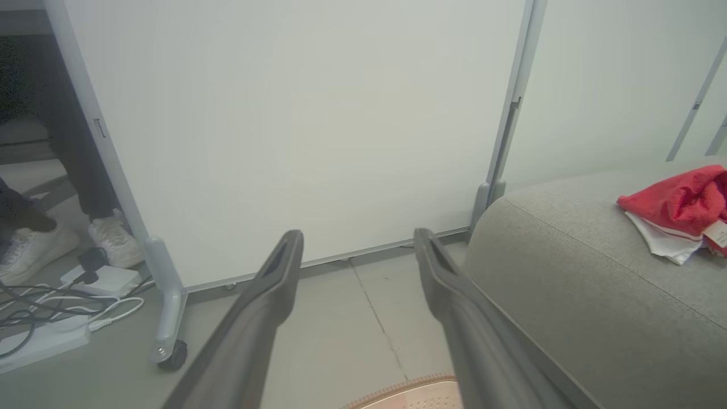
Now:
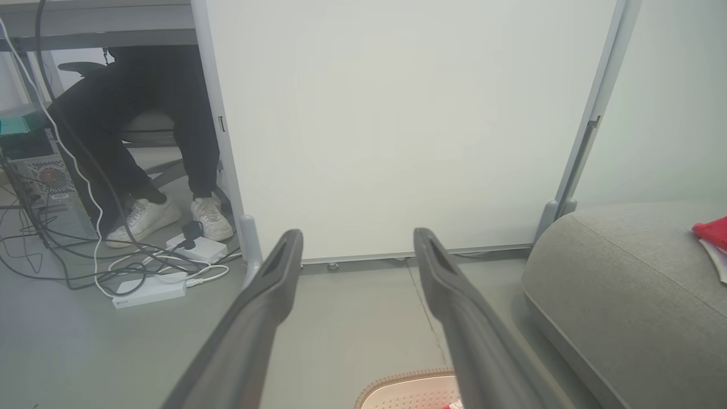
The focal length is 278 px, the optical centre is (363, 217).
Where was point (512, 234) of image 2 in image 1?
[450, 220]
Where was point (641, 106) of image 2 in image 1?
[556, 86]
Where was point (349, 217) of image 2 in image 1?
[280, 224]
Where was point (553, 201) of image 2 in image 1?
[485, 183]
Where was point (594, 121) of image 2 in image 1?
[516, 103]
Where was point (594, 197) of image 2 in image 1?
[521, 176]
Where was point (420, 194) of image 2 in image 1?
[355, 190]
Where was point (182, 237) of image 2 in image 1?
[80, 270]
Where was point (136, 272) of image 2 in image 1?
[21, 323]
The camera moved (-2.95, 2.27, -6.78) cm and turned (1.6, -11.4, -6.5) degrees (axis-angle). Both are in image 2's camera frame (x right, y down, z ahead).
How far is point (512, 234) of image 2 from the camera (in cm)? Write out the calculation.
In image 1: (450, 220)
Lens distortion: small
Without the rotation = (450, 220) rotated by (-1.6, 11.4, 6.5) degrees = (514, 242)
Shift in y = 242 - 234 = 8 px, too small to triangulate
Depth ~ 96.6 cm
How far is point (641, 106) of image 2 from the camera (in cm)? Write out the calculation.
In image 1: (556, 86)
Lens distortion: too large to triangulate
Depth ~ 79.5 cm
